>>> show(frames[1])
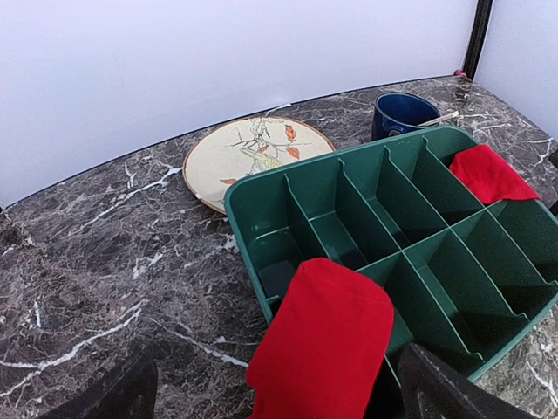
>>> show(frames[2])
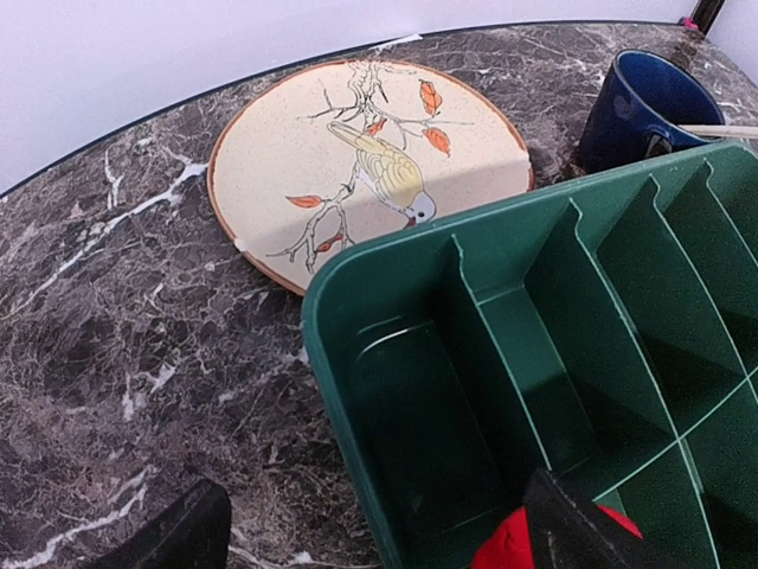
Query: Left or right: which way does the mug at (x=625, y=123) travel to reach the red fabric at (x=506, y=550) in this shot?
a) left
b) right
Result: a)
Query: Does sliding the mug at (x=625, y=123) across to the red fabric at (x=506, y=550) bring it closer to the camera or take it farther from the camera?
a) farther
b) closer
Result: b)
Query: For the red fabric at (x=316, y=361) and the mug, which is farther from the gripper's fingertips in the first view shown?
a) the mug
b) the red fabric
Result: a)
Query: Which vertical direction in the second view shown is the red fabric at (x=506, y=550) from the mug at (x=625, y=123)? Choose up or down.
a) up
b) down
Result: b)
